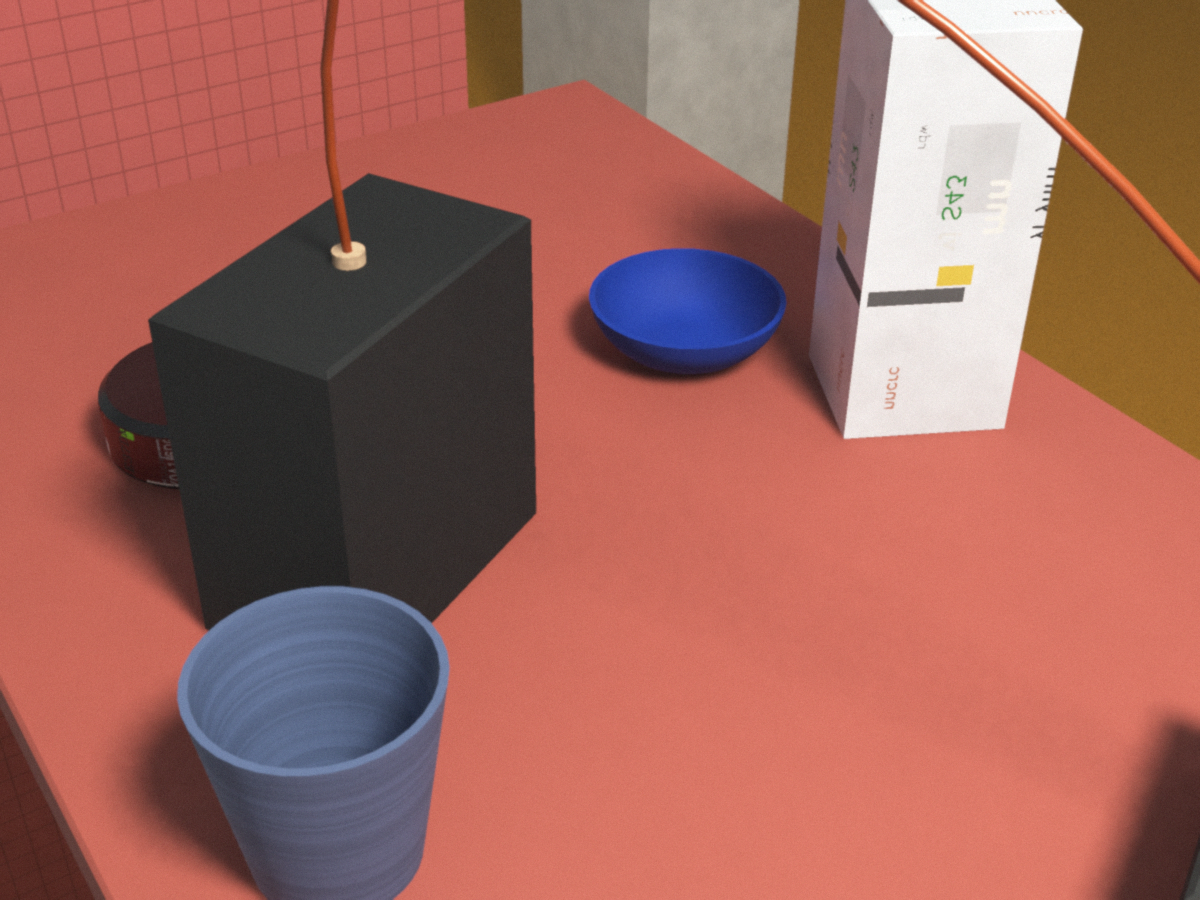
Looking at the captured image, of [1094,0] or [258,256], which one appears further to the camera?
[1094,0]

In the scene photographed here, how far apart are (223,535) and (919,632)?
0.28 metres

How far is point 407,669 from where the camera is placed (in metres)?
0.53

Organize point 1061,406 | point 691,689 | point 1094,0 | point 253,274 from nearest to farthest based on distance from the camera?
point 253,274 < point 691,689 < point 1061,406 < point 1094,0

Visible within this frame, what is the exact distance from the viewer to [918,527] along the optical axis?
687 mm

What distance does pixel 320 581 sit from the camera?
57.3cm

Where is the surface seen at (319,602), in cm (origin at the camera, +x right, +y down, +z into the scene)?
(-9.3, 5.1, 52.6)

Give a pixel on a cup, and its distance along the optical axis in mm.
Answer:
(320, 712), 546 mm

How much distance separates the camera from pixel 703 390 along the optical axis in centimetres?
77.2

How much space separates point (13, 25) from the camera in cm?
103.2

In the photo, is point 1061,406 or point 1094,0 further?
point 1094,0

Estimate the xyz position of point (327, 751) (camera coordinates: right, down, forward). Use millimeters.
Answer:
(-95, 105, 553)

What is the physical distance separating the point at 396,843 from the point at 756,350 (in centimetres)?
34.6

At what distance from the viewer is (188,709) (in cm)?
48.0

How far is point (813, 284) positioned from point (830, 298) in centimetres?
11.1

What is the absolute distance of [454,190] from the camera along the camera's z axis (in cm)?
94.2

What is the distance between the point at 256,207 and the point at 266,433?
16.17 inches

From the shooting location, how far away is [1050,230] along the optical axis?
2784mm
